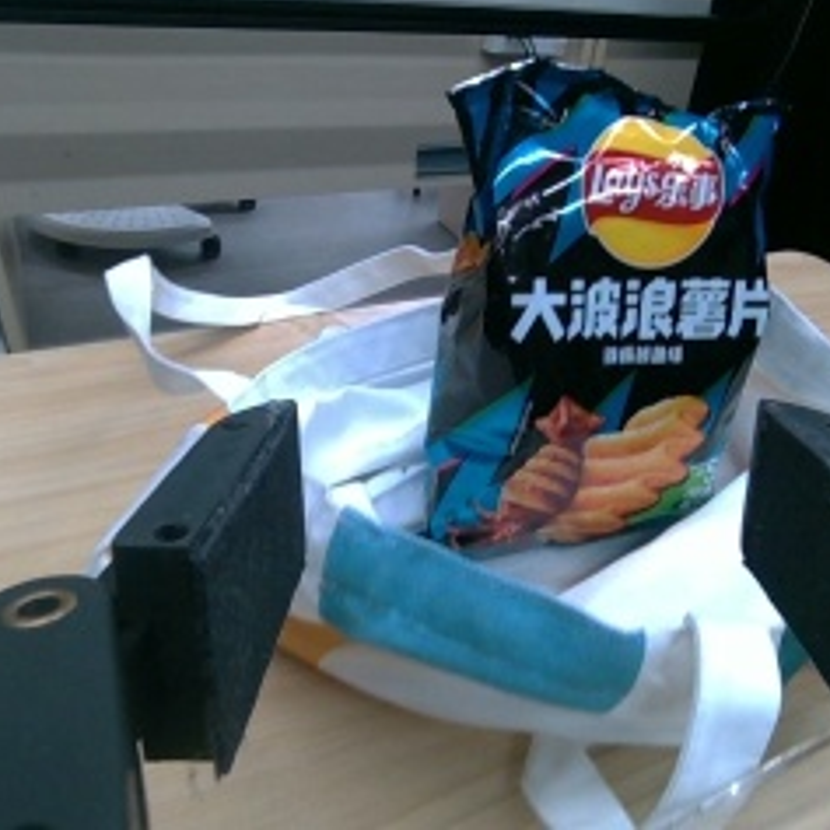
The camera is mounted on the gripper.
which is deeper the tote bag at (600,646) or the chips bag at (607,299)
the chips bag
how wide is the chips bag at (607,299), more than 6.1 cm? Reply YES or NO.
YES
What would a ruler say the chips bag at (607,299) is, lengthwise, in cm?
about 18.2 cm
